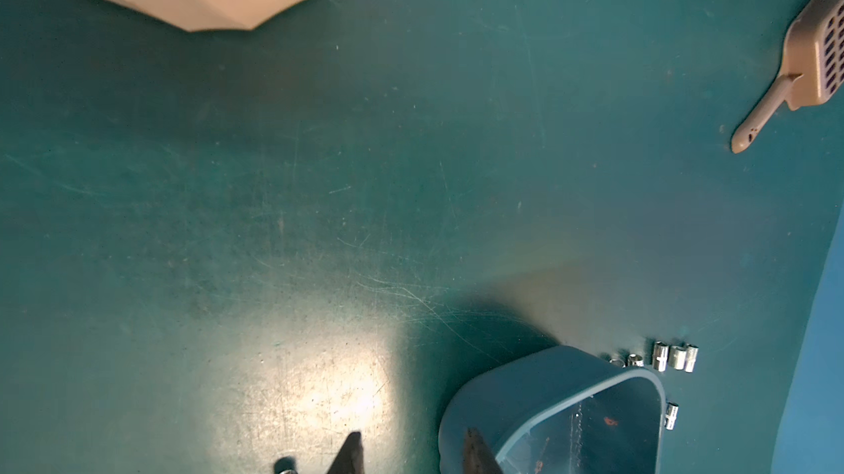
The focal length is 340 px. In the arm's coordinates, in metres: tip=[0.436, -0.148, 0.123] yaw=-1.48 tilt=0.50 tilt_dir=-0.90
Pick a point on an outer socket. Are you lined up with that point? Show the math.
Outer socket: at (660, 349)
Spot straight below the gripper: (336, 289)
Gap right in the picture ≈ 0.314 m
Gap up in the picture ≈ -0.108 m
Picture right, in the arm's axes = (cos(yaw), sin(yaw)) = (cos(-1.48), sin(-1.48)) = (0.091, -0.996)
Picture up, in the arm's axes = (-sin(yaw), cos(yaw)) = (0.996, 0.091)
Move = gap right * picture right + gap up * picture up = 0.314 * (0.091, -0.996) + (-0.108) * (0.996, 0.091) = (-0.079, -0.323) m
Target = tip + move = (0.436, -0.148) + (-0.079, -0.323) = (0.357, -0.471) m
Length of the move = sqrt((-0.079)^2 + (-0.323)^2) = 0.333 m
Lined up (within 0.02 m)? 0.333 >= 0.02, so no
